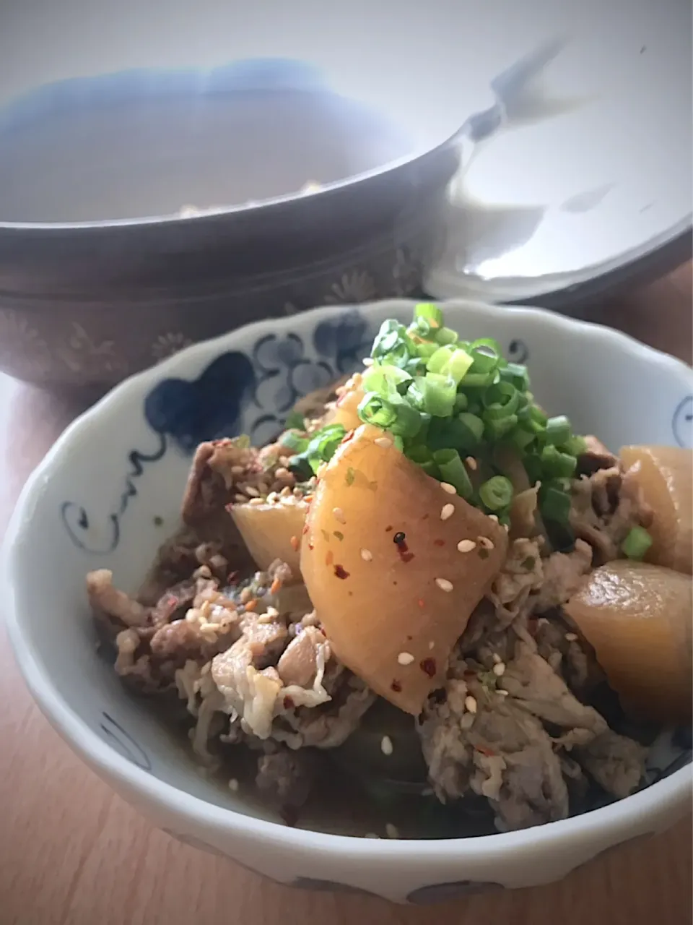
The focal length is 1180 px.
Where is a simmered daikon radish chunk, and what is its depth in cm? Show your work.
Pixel: (395, 566)
Endpoints: (370, 428), (418, 710)
Apparent span = sqrt((418 - 370)^2 + (710 - 428)^2) = 286 px
Physical span ≈ 5.0 cm
Distance = focal length * physical span / apparent span = 1180 * 5.0 / 286 = 20.6 cm
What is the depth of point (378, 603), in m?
0.204
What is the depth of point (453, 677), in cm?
20.9
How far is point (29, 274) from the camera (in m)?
0.270
